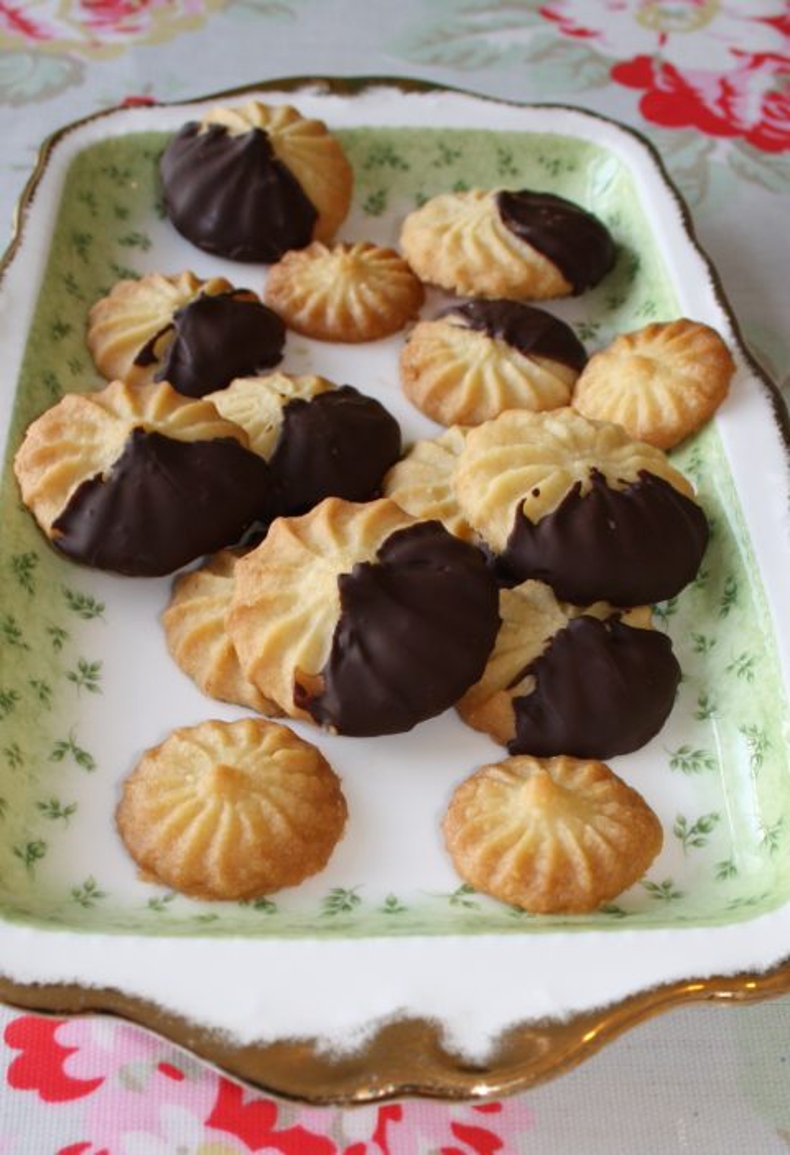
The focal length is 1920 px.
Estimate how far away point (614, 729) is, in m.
0.388
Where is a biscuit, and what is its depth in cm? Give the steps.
Location: (362, 617)
Edge pixels: (231, 611), (497, 624)
Size in the image = √((497 − 231)² + (624 − 611)²) = 266 px
True size ≈ 5.3 cm
Distance = focal length × true size ÷ size in the image = 1920 × 5.3 ÷ 266 = 38.3 cm
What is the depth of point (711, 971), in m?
0.346
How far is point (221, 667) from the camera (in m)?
0.398
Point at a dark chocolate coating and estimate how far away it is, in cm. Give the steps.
Location: (163, 505)
Edge pixels: (53, 542), (269, 469)
Size in the image = √((269 − 53)² + (542 − 469)²) = 228 px
True size ≈ 4.8 cm
Distance = focal length × true size ÷ size in the image = 1920 × 4.8 ÷ 228 = 40.4 cm
